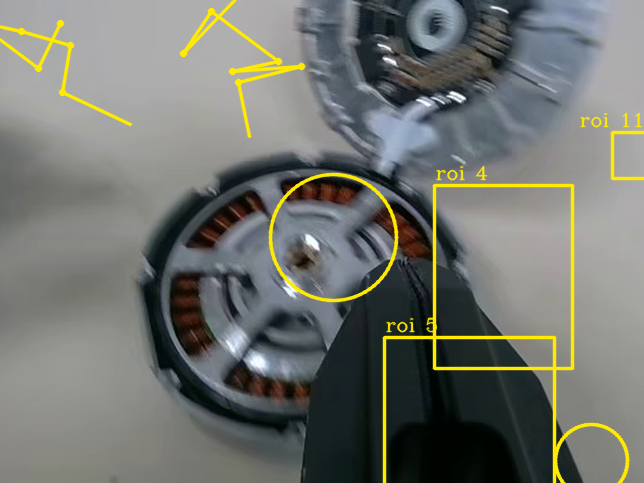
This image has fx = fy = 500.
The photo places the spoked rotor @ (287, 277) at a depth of 14.4 centimeters.
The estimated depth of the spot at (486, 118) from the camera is 14.4 centimeters.
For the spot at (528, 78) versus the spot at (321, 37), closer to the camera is the spot at (528, 78).
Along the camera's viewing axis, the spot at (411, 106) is 15.6 centimeters out.
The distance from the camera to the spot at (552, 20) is 12.7 centimeters.
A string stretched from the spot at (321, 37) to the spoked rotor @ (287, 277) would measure 8.4 centimeters.
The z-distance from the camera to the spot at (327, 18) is 16.4 centimeters.
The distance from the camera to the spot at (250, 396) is 12.8 centimeters.
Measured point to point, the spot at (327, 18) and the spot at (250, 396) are 12.1 centimeters apart.
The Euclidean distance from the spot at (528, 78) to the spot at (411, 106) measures 3.6 centimeters.
